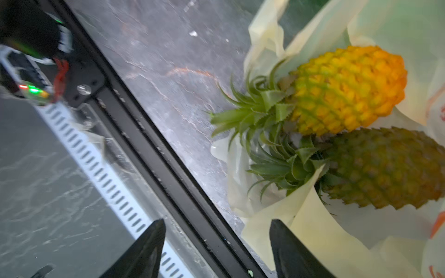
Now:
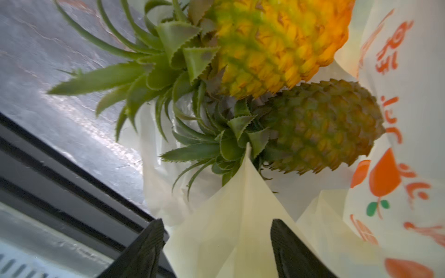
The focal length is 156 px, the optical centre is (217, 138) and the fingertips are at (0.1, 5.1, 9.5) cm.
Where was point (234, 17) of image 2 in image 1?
[308, 85]
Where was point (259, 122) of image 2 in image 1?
[321, 155]
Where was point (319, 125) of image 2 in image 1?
[378, 163]
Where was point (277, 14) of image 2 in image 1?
[339, 85]
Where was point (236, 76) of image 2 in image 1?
[305, 120]
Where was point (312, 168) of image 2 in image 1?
[371, 201]
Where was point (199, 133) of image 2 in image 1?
[271, 156]
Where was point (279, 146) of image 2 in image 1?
[338, 174]
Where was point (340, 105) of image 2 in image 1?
[399, 149]
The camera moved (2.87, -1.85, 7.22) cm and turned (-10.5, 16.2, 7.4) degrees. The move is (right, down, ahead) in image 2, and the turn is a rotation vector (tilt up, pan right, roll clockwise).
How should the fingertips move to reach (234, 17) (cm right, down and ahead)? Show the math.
Same point in image 1: (308, 85)
Lens distortion: small
With the camera's turn undone = (308, 85) rotated by (10.5, -16.2, -7.4) degrees = (252, 50)
Shift in y = 50 - 17 = 33 px
Pixels from centre = 50 - 138 = -88 px
Depth = (focal length * move down - pixels from centre * move ahead) / shift = (156 * (-1.85) - (-88) * 7.22) / 33 = (-288.6 - (-635.36)) / 33 = 346.76 / 33 = 10.5 cm
Right of the camera ~ 1.1 cm
Down from the camera ~ -7.6 cm
Offset = (right, down, depth) - fingertips = (1.1, -7.6, 10.5) - (0.1, 5.1, 9.5) = (1.0, -12.7, 1.0) cm
Is that point where the fingertips would close? no
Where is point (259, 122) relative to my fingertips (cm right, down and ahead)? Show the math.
Same point in image 1: (321, 155)
Lens distortion: small
With the camera's turn undone = (321, 155) rotated by (10.5, -16.2, -7.4) degrees = (266, 117)
Shift in x = 266 - 259 = 7 px, too small to triangulate
Estimated depth ~ 15.3 cm
Right of the camera ~ 4.1 cm
Down from the camera ~ -1.4 cm
Offset = (right, down, depth) - fingertips = (4.1, -1.4, 15.3) - (0.1, 5.1, 9.5) = (4.0, -6.5, 5.8) cm
Is that point where the fingertips would close? no
